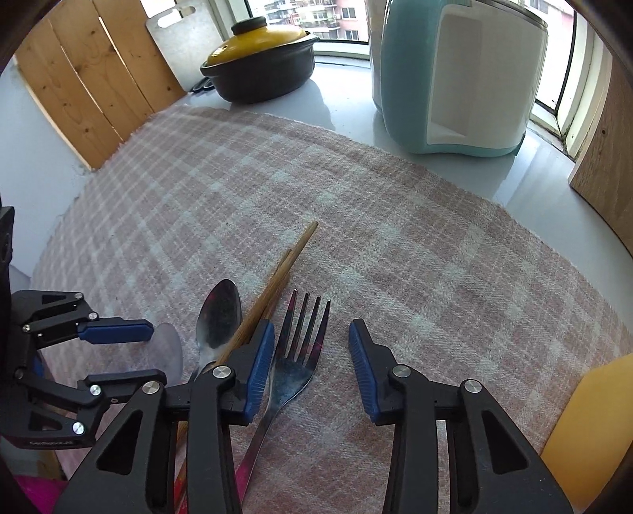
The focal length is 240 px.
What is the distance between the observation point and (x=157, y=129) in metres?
0.316

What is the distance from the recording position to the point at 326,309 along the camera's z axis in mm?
132

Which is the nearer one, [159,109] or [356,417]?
[356,417]

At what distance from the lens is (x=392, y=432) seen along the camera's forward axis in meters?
0.096

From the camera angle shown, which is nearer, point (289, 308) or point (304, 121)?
point (289, 308)

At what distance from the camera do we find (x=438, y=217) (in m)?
0.145

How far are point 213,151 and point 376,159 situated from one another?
170 millimetres

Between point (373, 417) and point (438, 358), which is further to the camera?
point (438, 358)

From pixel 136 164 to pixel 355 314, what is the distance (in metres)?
0.365

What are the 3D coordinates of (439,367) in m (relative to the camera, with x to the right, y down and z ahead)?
(0.066, 0.055, 0.106)

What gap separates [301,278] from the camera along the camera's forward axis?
0.471 ft

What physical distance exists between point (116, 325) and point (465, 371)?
0.216 meters

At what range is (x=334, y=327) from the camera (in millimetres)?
128

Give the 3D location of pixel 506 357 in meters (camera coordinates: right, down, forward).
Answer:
(0.111, 0.054, 0.098)

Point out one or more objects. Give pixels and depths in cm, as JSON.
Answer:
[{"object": "metal spoon", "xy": [219, 316], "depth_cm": 13.6}, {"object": "fork", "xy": [295, 367], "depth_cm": 12.0}]

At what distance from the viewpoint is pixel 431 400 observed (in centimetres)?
6.1

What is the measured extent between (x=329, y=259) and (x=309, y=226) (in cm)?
2.8

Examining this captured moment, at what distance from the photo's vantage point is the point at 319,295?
13.7 cm
